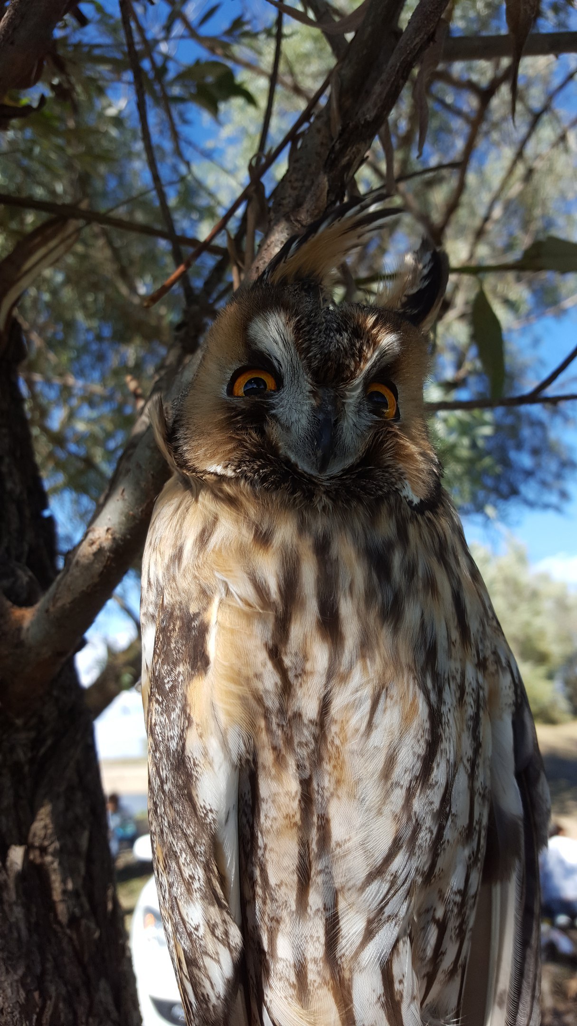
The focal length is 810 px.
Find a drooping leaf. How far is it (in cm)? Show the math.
Location: (489, 343)
Edges: (479, 289), (499, 397)
Size in pixels = √((499 - 479)² + (397 - 289)²) = 110 px
Physical size ≈ 4.0 cm
Distance from the camera = focal length × physical size / size in pixels = 810 × 4.0 / 110 = 29.5 cm
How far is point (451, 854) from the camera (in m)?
0.220
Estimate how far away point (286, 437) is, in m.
0.205
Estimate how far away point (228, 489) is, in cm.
21.4
